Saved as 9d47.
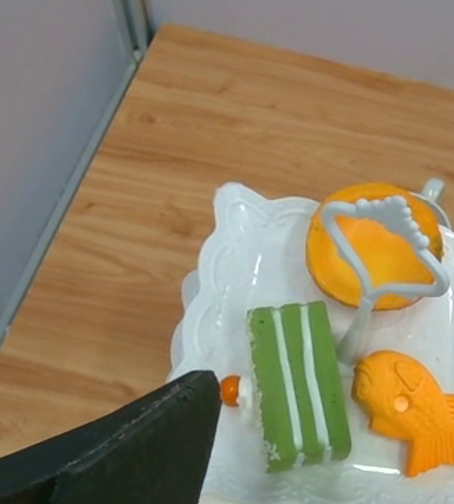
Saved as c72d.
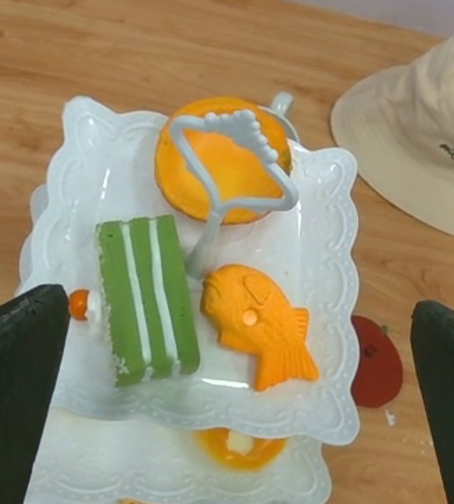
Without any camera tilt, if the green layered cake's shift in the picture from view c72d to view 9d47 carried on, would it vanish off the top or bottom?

Bottom

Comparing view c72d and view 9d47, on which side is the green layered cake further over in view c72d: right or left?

Left

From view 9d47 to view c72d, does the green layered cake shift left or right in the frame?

Left

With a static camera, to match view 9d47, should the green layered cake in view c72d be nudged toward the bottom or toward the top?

Toward the bottom

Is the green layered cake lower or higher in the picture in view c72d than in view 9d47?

Higher

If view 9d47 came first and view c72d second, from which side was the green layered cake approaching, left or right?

Right

